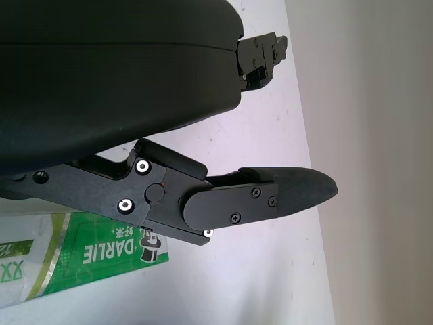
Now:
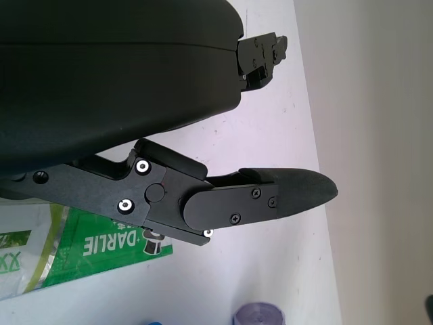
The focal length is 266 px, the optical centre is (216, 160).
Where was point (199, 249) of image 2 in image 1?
[195, 255]
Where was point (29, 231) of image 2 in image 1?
[32, 241]
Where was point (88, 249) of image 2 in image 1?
[87, 257]
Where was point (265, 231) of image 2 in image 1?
[259, 237]
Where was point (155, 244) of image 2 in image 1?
[152, 251]
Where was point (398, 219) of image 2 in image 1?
[390, 224]
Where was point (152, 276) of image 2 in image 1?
[148, 283]
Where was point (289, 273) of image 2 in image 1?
[283, 278]
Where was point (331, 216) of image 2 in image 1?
[325, 220]
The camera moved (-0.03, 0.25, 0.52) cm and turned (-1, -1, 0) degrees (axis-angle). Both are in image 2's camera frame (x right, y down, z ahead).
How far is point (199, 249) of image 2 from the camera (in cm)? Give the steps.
Match in image 1: (195, 255)
Lens distortion: small
With the camera's turn undone = (195, 255) rotated by (1, 1, 0) degrees = (200, 250)
Shift in x = 200 - 199 = 1 px, too small to triangulate
Depth by eye ~ 17.9 cm
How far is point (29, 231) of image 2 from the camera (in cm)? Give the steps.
Match in image 1: (32, 241)
Lens distortion: small
With the camera's turn undone = (32, 241) rotated by (1, 1, 0) degrees = (40, 235)
Shift in x = 40 - 29 = 11 px
Pixels from centre = 40 - 216 = -176 px
Depth = (focal length * move right - pixels from centre * move ahead) / shift = (266 * (-0.03) - (-176) * 0.52) / 11 = (-7.98 - (-91.52)) / 11 = 83.54 / 11 = 7.6 cm
